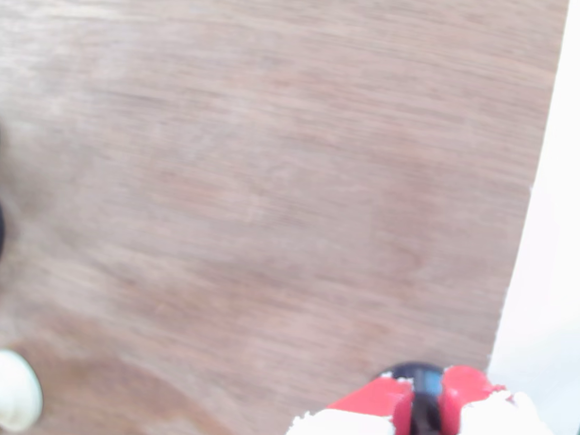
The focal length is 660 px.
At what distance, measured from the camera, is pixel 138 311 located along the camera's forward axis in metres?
0.139

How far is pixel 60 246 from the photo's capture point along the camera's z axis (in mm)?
143

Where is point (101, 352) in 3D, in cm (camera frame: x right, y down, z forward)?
(-4.5, 3.1, 14.3)

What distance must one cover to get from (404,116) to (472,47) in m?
0.019

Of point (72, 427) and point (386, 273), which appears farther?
point (72, 427)

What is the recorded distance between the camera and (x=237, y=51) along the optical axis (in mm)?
129

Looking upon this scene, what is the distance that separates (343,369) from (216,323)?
0.028m

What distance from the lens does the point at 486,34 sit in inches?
4.58

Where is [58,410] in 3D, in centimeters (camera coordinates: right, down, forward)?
(-6.1, 4.7, 14.8)

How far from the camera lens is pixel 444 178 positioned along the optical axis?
4.76 inches

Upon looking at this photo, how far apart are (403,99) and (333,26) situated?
0.020m

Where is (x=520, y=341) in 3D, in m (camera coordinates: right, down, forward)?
(0.044, 0.024, 0.119)

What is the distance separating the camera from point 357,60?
4.84 inches

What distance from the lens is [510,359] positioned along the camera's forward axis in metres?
0.120

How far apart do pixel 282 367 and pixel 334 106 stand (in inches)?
2.13

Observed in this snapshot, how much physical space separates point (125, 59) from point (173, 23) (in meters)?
0.014

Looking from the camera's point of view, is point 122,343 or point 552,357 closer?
point 552,357

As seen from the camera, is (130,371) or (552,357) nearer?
(552,357)

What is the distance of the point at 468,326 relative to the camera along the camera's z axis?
0.122 m

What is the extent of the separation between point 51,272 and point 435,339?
0.292 ft

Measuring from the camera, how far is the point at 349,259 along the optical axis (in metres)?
0.127
